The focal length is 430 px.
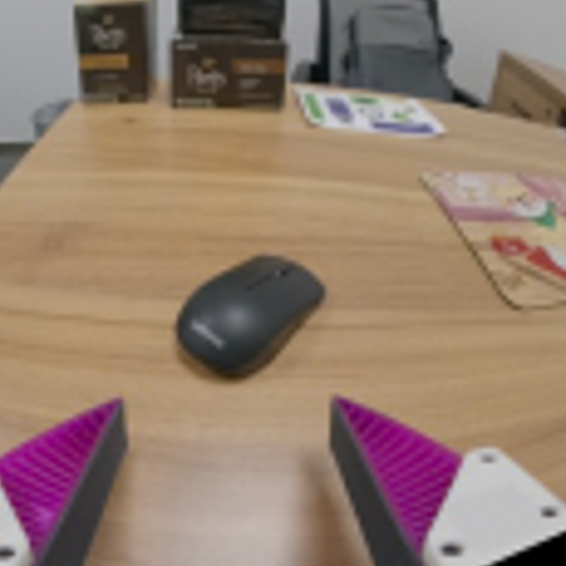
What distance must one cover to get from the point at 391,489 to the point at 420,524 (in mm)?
21

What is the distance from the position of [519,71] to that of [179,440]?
4.966ft

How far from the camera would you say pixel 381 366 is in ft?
0.88

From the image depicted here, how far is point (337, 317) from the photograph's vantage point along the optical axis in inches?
11.55

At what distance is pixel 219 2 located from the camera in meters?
0.43

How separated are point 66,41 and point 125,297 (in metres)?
1.70

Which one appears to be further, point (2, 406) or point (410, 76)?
point (410, 76)

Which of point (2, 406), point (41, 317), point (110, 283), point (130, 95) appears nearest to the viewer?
point (2, 406)

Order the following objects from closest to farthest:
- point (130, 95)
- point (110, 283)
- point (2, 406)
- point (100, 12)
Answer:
1. point (2, 406)
2. point (110, 283)
3. point (100, 12)
4. point (130, 95)

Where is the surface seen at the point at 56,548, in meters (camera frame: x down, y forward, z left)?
(0.062, 0.072, 0.048)

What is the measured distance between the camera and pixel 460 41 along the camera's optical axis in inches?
59.14

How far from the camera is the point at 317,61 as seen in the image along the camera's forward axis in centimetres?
118.7

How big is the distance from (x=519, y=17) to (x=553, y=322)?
1.79 m

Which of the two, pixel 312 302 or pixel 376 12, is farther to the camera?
pixel 376 12

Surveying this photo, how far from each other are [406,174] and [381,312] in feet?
0.70

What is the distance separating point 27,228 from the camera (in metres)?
0.32

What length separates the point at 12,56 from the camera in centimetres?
141.0

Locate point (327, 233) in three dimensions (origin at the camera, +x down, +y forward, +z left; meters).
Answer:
(-0.041, 0.358, -0.038)

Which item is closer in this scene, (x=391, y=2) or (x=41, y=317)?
(x=41, y=317)

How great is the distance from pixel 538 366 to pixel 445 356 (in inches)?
3.28

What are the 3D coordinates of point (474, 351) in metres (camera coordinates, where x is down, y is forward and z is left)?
(0.051, 0.284, -0.138)

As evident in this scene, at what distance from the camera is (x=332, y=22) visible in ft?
3.72

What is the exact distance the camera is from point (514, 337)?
29.6 cm
